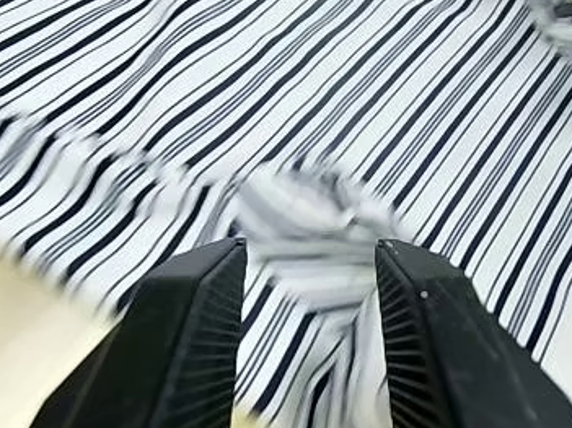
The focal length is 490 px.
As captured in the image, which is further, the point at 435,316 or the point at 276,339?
the point at 276,339

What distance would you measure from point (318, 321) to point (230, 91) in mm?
105

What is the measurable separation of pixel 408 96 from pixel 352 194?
6.7cm

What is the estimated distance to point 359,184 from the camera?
19.9cm

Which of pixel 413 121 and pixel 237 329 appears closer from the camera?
pixel 237 329

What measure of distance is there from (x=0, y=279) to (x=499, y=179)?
19.5 centimetres

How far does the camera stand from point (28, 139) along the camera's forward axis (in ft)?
0.619

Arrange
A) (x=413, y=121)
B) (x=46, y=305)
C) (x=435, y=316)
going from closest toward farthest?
1. (x=435, y=316)
2. (x=46, y=305)
3. (x=413, y=121)

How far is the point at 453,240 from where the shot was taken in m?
0.194

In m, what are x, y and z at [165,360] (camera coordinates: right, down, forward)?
(-0.015, 0.018, 0.061)

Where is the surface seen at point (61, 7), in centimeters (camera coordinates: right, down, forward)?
(-9.4, -8.7, 21.9)

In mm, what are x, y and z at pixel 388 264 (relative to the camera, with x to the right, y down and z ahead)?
(18, 9, 83)

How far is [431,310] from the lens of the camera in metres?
0.065

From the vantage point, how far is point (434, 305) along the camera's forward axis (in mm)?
66

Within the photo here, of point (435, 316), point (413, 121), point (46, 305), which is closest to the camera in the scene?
point (435, 316)

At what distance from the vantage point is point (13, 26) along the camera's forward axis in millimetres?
210

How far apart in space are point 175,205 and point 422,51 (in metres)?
0.146

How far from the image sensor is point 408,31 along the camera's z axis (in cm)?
24.7

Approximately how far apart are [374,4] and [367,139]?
86 millimetres

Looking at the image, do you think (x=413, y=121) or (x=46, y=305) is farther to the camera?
(x=413, y=121)

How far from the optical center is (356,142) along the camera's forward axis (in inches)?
8.28

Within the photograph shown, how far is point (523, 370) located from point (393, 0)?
0.781 feet

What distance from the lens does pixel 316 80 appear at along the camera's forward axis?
0.732 feet
